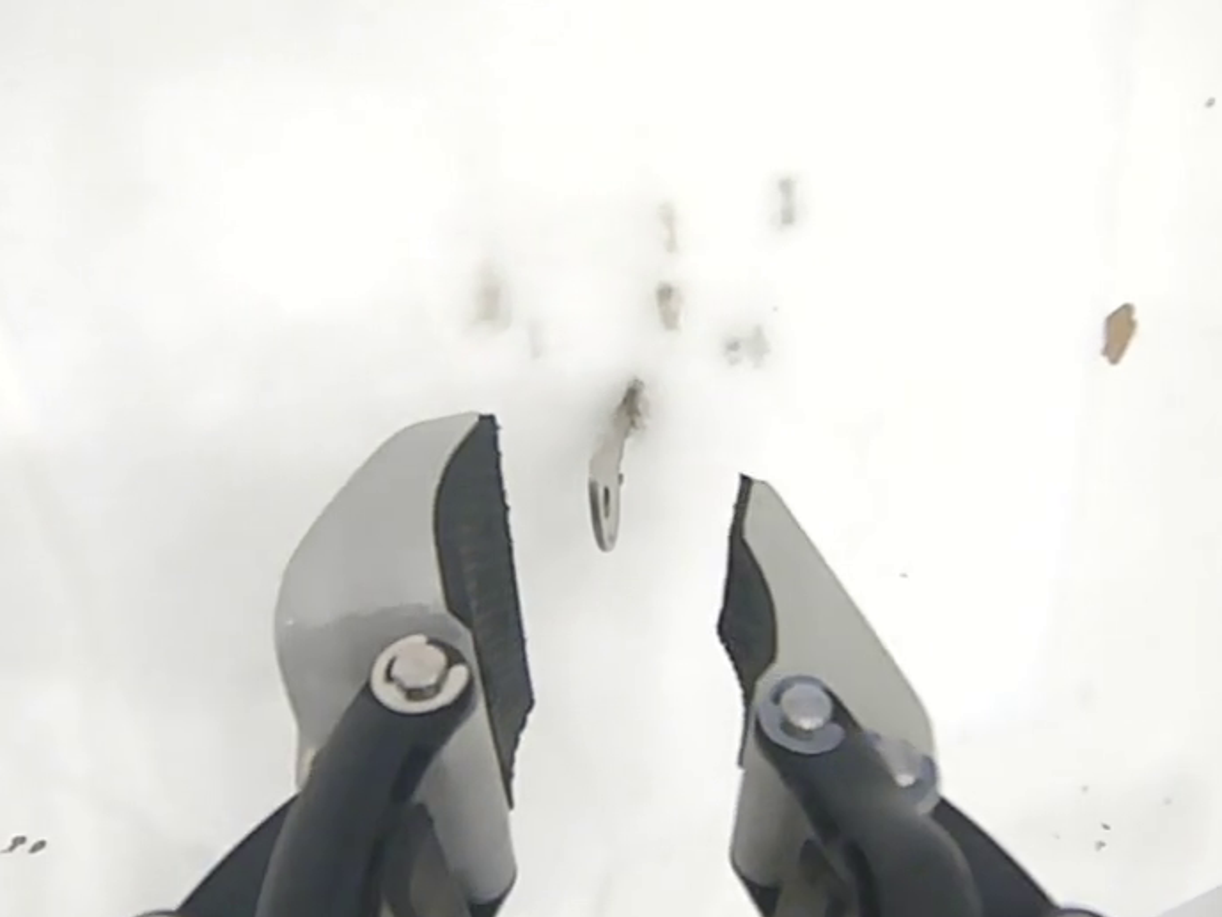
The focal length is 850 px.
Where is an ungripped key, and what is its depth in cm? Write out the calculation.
Position in the image: (612, 451)
Edge pixels: (595, 542), (628, 382)
Span in the image = sqrt((628 - 595)**2 + (542 - 382)**2) = 163 px
Physical span ~ 3.1 cm
Distance from the camera = focal length * physical span / span in the image = 850 * 3.1 / 163 = 16.2 cm
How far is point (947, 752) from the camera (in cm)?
23.1
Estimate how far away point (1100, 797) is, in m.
0.272
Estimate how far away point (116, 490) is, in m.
0.128
